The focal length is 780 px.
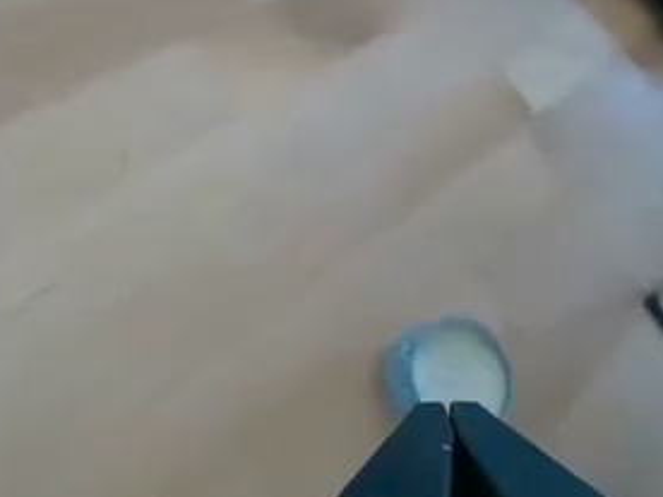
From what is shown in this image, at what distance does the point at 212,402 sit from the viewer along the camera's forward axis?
13.72 inches

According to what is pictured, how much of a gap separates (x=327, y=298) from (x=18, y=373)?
0.15 metres

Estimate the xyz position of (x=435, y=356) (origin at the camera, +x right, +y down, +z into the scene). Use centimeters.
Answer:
(5.0, 5.2, 36.7)

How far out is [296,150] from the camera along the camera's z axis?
41.4cm

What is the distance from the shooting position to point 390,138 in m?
0.44

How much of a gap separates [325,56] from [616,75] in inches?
8.93

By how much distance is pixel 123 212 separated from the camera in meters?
0.36

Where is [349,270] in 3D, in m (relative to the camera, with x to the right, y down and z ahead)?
(0.010, 0.012, 0.401)

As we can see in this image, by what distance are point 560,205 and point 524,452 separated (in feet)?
1.36

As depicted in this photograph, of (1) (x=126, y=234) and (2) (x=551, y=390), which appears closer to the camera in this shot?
(1) (x=126, y=234)

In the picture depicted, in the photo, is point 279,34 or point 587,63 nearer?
point 279,34

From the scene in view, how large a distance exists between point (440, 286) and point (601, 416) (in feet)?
0.40

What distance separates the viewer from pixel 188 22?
0.41m

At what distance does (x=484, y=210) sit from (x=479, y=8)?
0.14m

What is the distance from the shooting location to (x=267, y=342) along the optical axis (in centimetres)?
36.9

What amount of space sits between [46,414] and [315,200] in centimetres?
16.8

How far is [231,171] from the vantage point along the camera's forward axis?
15.52 inches

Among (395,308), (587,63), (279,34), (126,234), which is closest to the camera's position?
(126,234)

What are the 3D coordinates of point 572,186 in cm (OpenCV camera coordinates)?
(15.3, -3.9, 48.8)

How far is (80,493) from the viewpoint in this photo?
31.4 cm

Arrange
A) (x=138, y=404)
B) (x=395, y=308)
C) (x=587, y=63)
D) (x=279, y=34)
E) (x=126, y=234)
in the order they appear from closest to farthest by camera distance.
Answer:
(x=138, y=404) → (x=126, y=234) → (x=395, y=308) → (x=279, y=34) → (x=587, y=63)

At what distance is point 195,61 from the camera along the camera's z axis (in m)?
0.41
